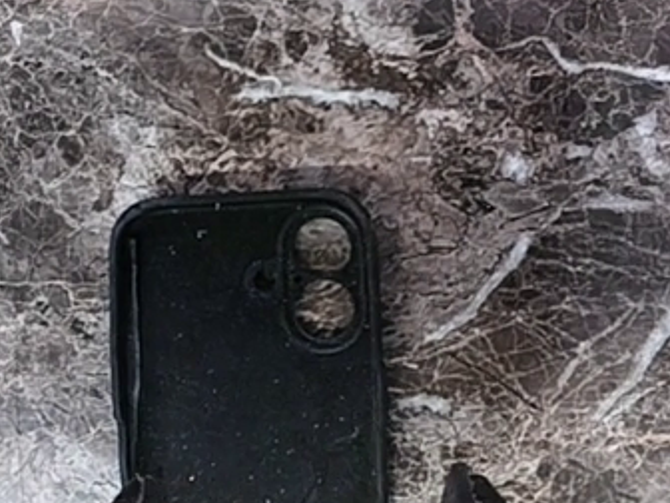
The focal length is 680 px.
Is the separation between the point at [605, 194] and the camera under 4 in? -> No
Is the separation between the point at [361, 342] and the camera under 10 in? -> Yes
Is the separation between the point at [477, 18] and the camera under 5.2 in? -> No
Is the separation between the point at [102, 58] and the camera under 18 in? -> Yes
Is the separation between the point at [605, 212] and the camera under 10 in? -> Yes
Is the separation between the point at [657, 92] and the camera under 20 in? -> Yes
